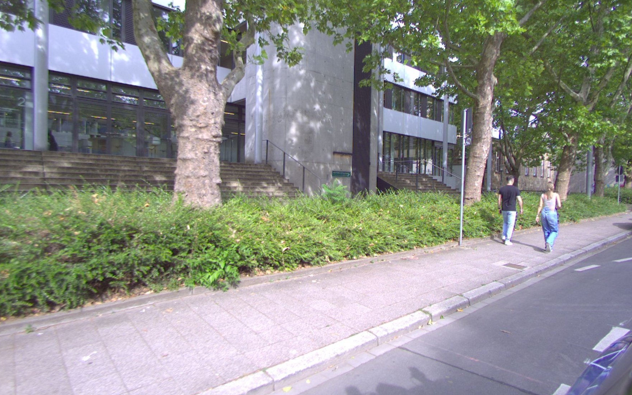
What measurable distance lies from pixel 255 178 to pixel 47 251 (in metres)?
9.93

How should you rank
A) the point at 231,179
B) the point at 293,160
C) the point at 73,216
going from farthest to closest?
the point at 293,160, the point at 231,179, the point at 73,216

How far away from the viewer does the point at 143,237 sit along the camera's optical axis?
400 cm

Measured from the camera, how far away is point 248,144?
674 inches

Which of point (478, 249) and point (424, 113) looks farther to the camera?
point (424, 113)

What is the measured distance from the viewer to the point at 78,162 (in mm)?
10364

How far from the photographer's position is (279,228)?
18.0 ft

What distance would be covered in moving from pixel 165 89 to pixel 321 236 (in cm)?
321

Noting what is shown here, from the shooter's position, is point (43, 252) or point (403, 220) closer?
point (43, 252)

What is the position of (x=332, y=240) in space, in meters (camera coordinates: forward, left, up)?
(6.82, -0.32, -0.79)

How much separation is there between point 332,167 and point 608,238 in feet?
34.2

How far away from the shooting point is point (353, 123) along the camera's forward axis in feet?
57.9

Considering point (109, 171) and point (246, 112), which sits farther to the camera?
point (246, 112)

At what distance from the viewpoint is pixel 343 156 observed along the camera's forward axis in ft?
56.5

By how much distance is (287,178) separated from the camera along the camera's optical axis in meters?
15.6

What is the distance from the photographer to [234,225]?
5.02 meters

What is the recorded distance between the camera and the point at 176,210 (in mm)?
4739

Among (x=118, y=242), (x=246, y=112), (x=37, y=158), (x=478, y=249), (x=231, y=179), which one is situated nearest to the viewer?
(x=118, y=242)

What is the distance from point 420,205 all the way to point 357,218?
2.54 m

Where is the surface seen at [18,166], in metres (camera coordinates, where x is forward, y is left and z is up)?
(9.23, 7.74, 0.79)

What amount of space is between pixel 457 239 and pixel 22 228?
27.4ft

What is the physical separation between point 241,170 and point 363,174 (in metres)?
6.99

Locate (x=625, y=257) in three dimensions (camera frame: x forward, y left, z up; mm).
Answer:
(8065, -7002, -1315)
